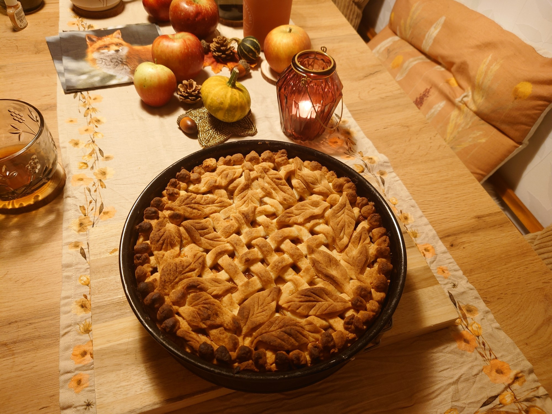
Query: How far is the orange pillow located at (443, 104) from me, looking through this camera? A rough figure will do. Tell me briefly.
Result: Looking through the camera, the orange pillow located at (443, 104) is about 748 mm away.
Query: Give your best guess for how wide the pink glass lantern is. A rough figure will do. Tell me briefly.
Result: The width across the pink glass lantern works out to 82 mm.
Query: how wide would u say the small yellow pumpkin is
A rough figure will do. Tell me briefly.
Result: The real-world width of the small yellow pumpkin is close to 67 mm.
